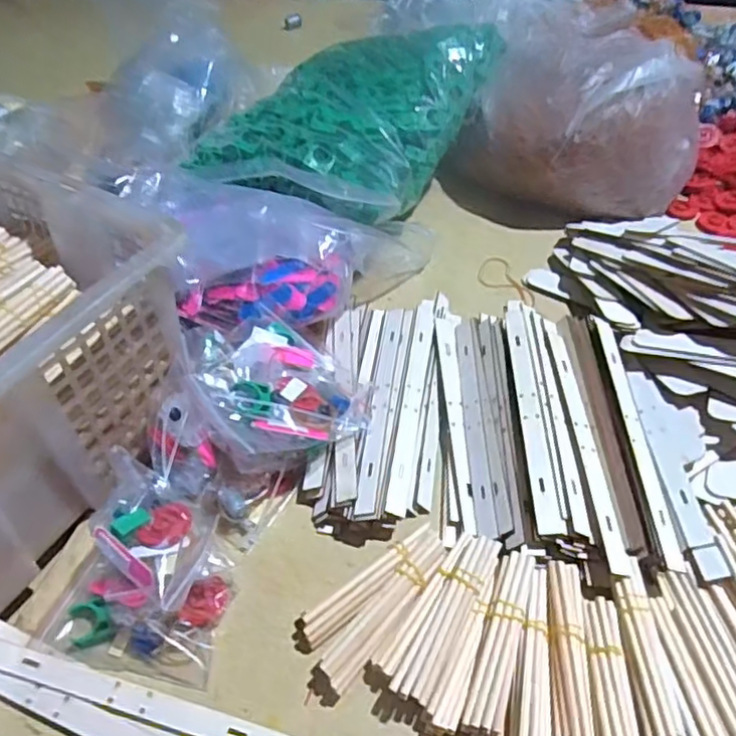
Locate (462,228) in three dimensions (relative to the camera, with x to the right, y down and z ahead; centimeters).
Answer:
(9.7, -14.4, 65.3)

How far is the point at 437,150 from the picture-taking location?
625mm

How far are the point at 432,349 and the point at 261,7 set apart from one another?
79.3 centimetres

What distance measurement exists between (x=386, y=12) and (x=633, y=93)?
485 mm

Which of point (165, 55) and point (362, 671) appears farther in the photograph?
point (165, 55)

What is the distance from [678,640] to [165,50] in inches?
28.20

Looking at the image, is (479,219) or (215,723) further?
(479,219)

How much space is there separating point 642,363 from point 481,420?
0.469ft

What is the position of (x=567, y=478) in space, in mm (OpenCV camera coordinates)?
(134, 74, 421)

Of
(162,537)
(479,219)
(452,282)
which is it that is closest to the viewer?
(162,537)

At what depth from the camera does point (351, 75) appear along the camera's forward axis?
660mm

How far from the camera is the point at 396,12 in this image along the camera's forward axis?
928 millimetres

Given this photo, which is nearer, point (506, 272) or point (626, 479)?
point (626, 479)

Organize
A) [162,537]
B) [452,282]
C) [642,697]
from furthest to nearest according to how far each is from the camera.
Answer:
[452,282] → [162,537] → [642,697]

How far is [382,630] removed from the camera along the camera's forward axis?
37.3 centimetres

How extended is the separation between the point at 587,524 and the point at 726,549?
0.08 metres

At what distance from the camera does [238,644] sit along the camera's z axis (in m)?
0.38

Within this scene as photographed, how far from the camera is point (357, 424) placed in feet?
1.51

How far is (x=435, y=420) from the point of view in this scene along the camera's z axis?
1.581 ft

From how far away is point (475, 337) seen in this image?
0.53 metres

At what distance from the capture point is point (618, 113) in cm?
58.5

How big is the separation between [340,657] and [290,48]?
1005 millimetres

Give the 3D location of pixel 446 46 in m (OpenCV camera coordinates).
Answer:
(0.080, -0.327, 0.641)
